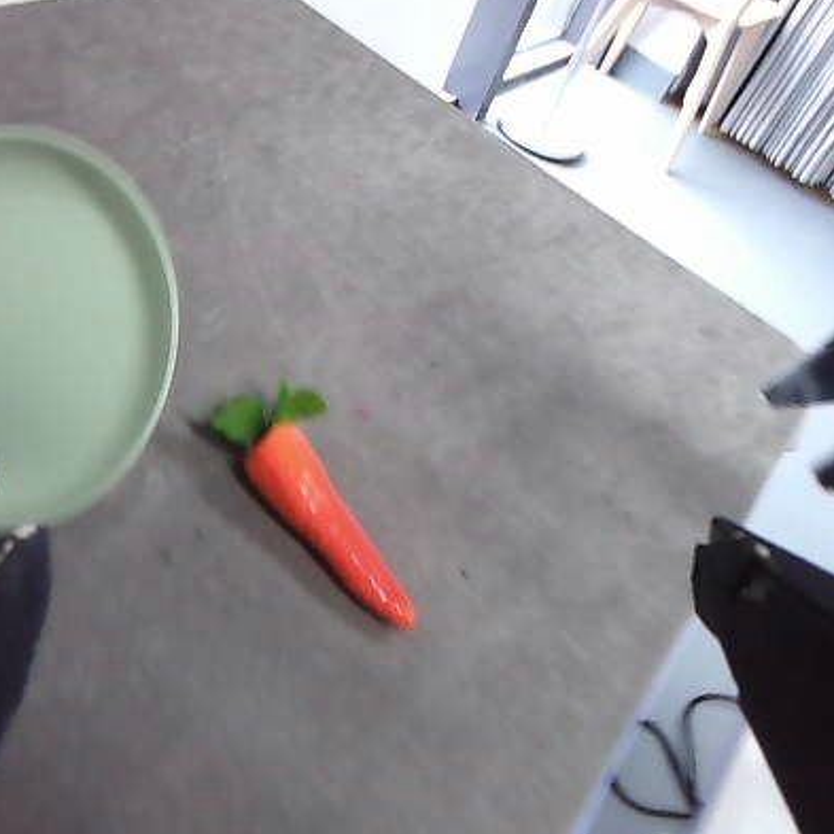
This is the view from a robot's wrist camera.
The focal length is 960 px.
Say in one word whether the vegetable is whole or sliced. Whole
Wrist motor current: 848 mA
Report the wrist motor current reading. 848 mA
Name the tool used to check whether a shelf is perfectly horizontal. A spirit level
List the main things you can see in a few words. Carrot, green plate, grey tabletop, black cable
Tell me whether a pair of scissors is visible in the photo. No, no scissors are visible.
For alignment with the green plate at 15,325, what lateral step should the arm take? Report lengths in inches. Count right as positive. -7.7
